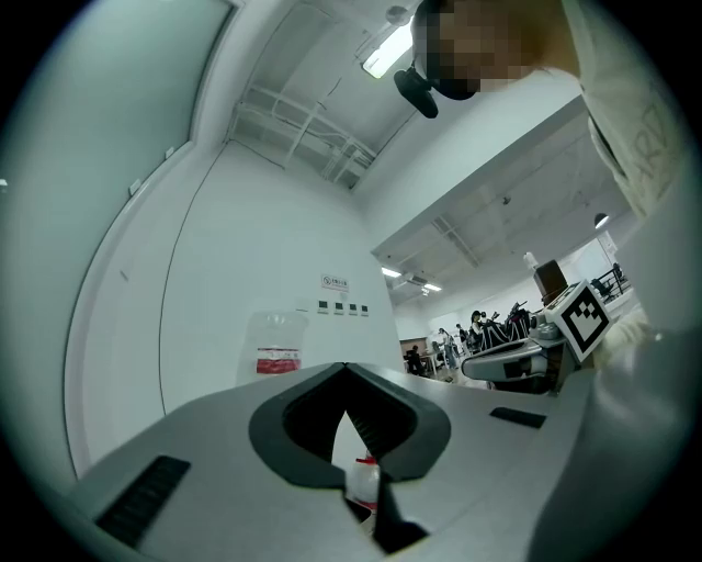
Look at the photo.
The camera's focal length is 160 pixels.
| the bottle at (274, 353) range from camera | 608 millimetres |
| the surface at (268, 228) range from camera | 1150 millimetres |
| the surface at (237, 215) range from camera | 1016 millimetres |
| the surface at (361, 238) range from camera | 1906 millimetres |
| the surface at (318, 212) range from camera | 1620 millimetres |
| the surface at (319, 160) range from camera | 2029 millimetres |
